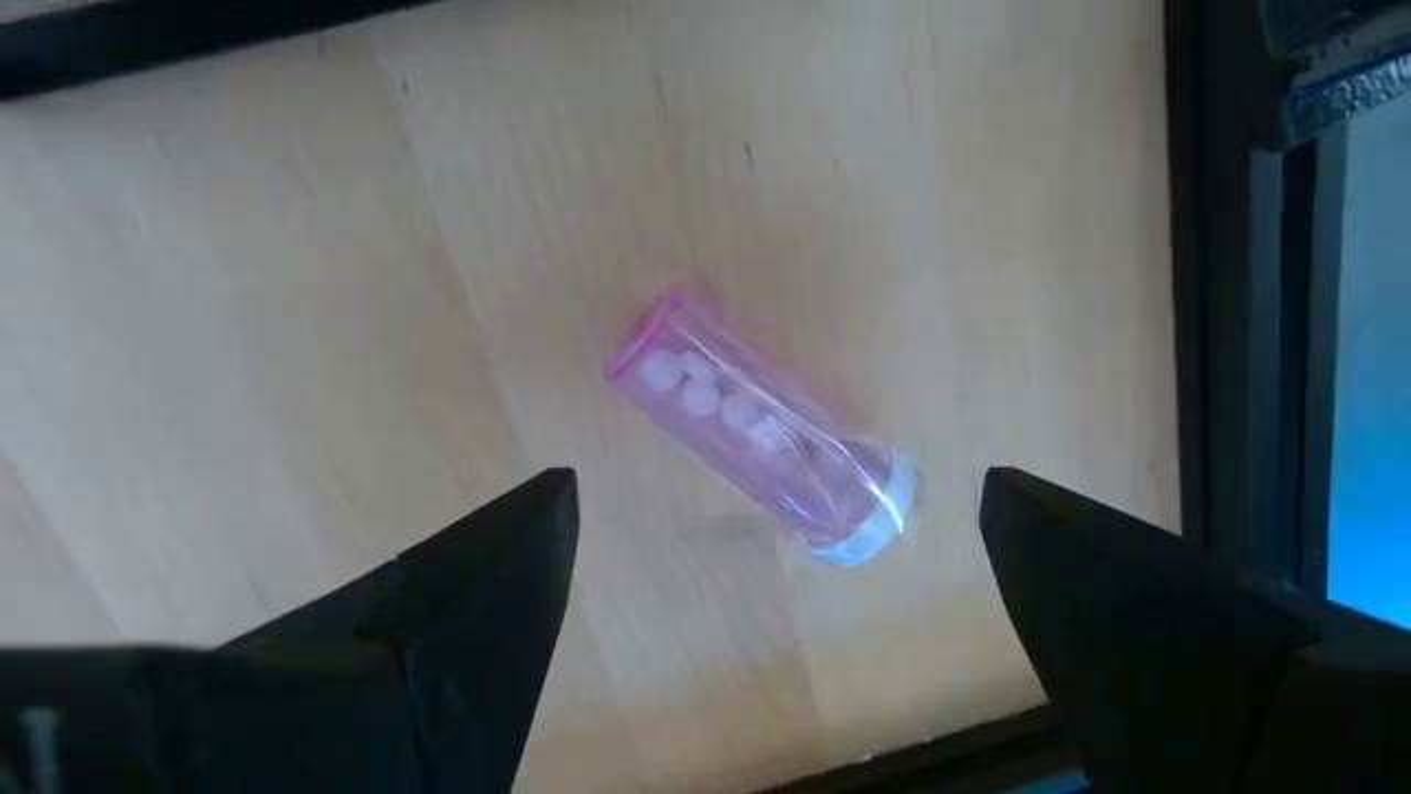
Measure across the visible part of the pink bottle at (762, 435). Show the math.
Physical size ~ 2.5 cm
Edges: (727, 477), (801, 389)
Apparent size = sqrt((801 - 727)**2 + (477 - 389)**2) = 115 px
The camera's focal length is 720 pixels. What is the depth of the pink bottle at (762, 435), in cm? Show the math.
Depth = focal length * physical size / apparent size = 720 * 2.5 / 115 = 15.7 cm
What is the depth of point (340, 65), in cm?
12.6
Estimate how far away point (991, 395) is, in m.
0.161
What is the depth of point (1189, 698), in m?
0.067
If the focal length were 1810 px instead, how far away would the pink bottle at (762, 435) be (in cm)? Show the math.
Depth = focal length * physical size / apparent size = 1810 * 2.5 / 115 = 39.3 cm
